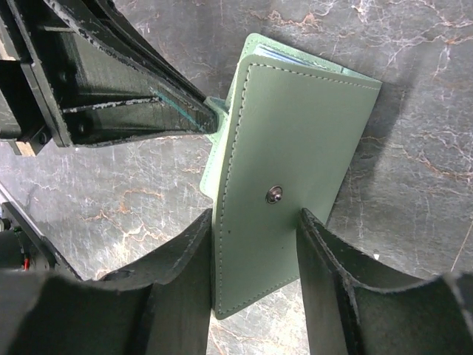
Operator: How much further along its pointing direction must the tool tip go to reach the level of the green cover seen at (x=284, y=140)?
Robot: 10 millimeters
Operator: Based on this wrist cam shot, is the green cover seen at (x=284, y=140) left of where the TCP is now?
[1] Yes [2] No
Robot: [2]
